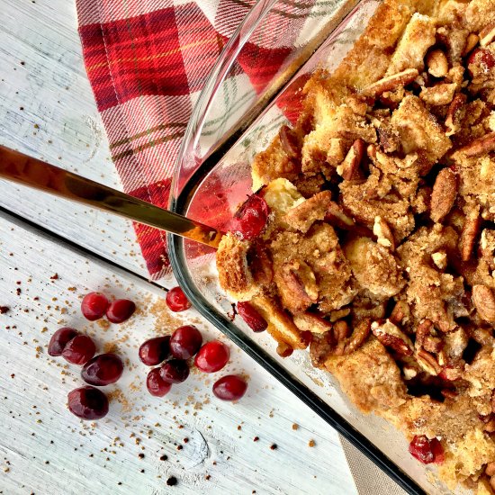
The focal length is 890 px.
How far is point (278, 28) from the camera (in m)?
0.429
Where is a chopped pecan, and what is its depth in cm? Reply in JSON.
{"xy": [391, 83], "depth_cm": 40.8}
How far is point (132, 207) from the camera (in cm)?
38.3
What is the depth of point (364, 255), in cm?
40.7
